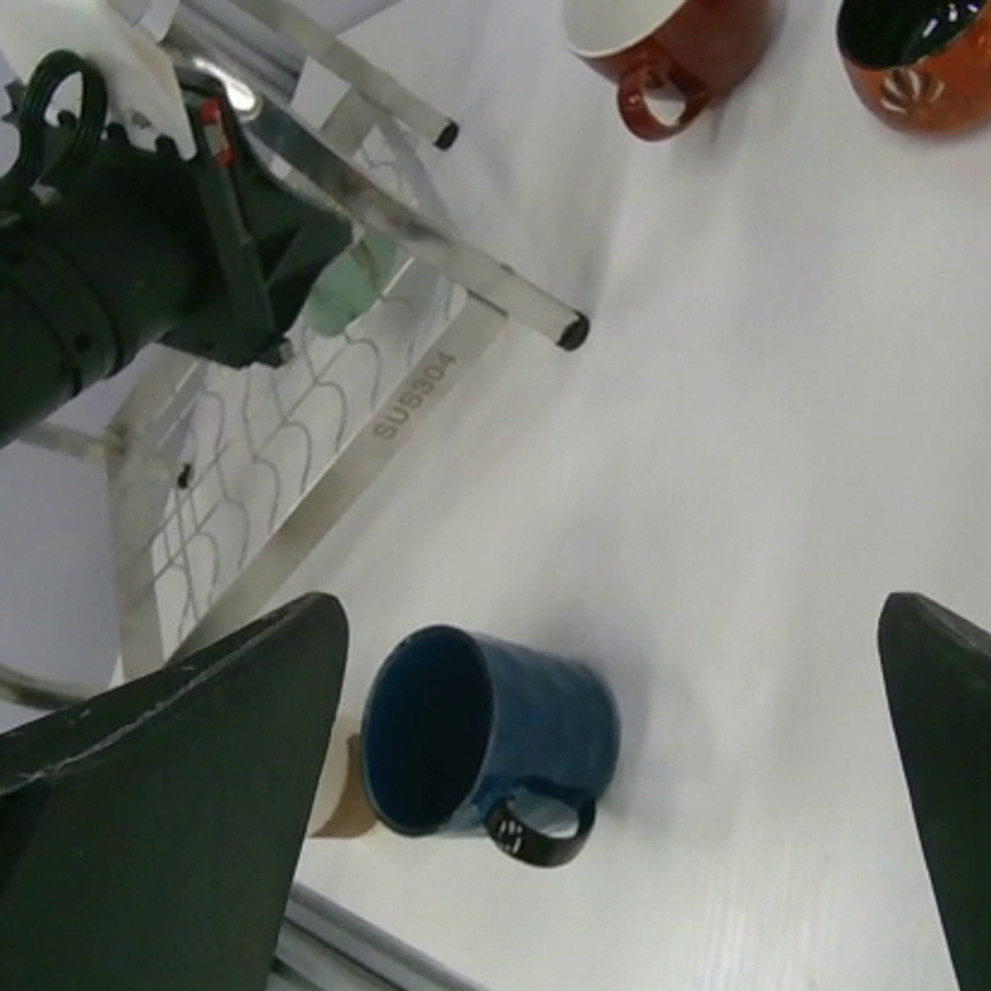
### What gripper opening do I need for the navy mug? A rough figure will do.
8 centimeters

